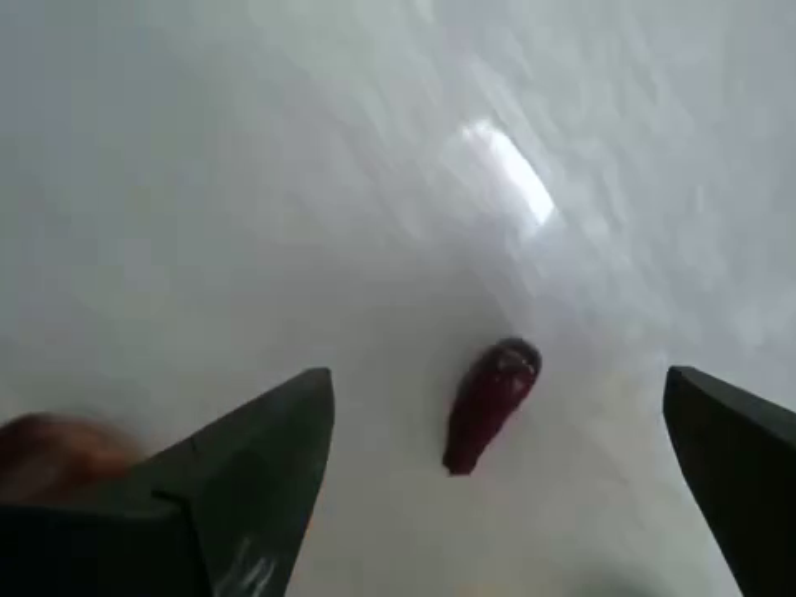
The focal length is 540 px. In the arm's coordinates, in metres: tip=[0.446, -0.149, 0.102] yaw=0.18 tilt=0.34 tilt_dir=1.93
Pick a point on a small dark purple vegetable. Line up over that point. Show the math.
Small dark purple vegetable: at (491, 403)
Spot straight below the gripper: (492, 344)
Gap right in the picture ≈ -0.001 m
Gap up in the picture ≈ -0.020 m
Picture right, in the arm's axes = (cos(yaw), sin(yaw)) = (cos(0.18), sin(0.18)) = (0.984, 0.179)
Picture up, in the arm's axes = (-sin(yaw), cos(yaw)) = (-0.179, 0.984)
Move = gap right × picture right + gap up × picture up = -0.001 × (0.984, 0.179) + (-0.020) × (-0.179, 0.984) = (0.003, -0.020) m
Target = tip + move = (0.446, -0.149) + (0.003, -0.020) = (0.449, -0.169) m
Length of the move = √(0.003² + (-0.020)²) = 0.02022 m
Lined up already (within 0.02 m)? 0.02022 ≥ 0.02, so no
